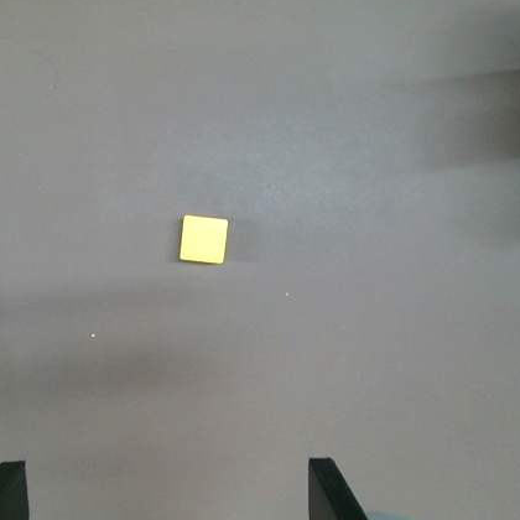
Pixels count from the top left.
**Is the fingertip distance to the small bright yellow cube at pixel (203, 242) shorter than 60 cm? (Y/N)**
Y

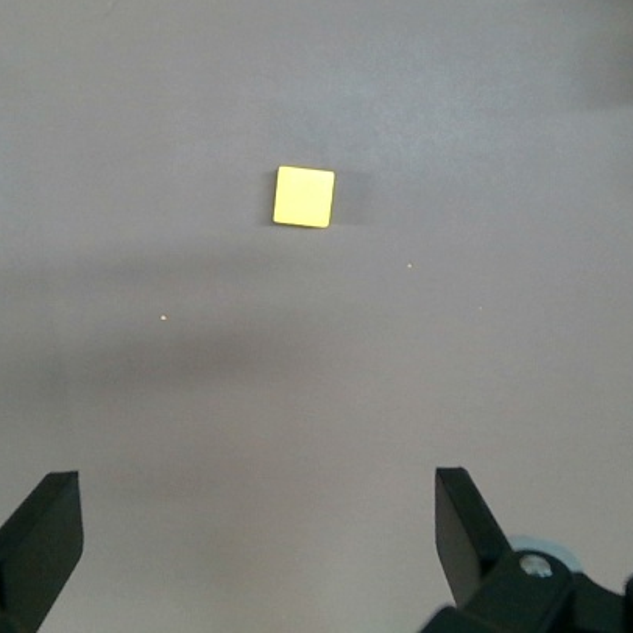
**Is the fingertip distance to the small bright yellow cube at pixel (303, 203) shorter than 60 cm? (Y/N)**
Y

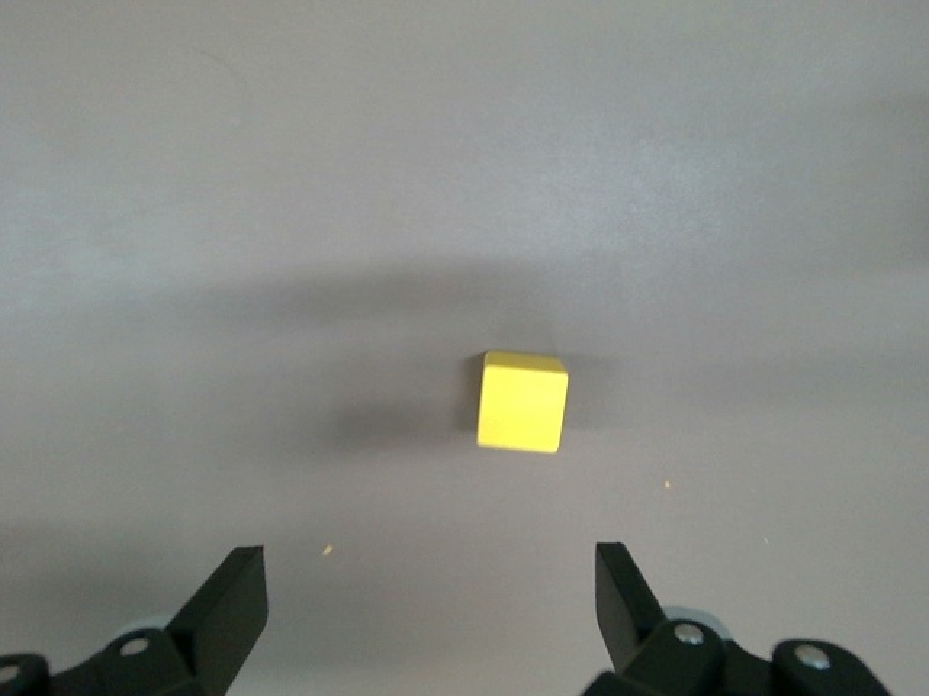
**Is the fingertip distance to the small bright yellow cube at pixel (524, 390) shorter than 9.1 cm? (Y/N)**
N

